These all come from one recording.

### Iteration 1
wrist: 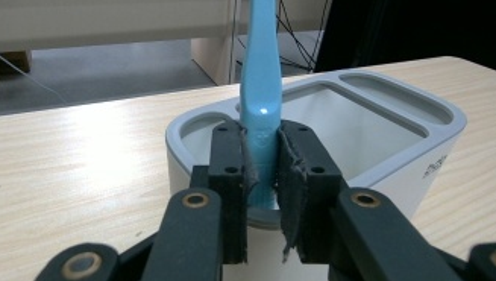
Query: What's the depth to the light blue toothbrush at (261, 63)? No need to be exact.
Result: around 0.09 m

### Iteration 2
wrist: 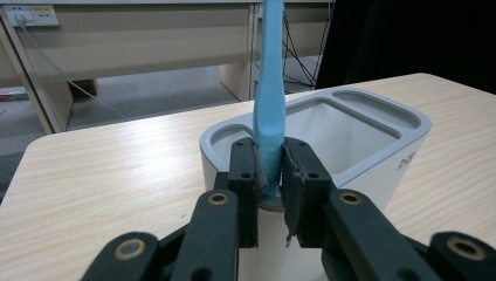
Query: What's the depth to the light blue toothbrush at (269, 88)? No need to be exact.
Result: around 0.09 m
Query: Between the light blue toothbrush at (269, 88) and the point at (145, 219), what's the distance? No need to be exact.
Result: around 0.19 m
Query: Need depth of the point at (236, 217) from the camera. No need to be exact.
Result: around 0.06 m
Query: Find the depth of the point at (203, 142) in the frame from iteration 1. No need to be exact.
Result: around 0.15 m
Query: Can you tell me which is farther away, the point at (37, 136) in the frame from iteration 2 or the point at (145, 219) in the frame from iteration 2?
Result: the point at (37, 136) in the frame from iteration 2
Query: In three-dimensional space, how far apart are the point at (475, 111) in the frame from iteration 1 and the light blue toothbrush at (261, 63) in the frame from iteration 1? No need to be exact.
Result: around 0.45 m
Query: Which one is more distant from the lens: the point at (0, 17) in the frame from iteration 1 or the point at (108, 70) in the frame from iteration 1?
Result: the point at (108, 70) in the frame from iteration 1
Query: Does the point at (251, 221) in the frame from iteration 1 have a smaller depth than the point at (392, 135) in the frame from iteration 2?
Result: yes
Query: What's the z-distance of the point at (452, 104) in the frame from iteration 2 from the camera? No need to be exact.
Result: around 0.45 m
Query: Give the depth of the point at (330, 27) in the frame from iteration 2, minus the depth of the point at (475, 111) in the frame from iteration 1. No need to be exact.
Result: 0.87 m
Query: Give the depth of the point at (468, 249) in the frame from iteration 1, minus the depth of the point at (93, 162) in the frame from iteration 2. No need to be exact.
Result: -0.05 m
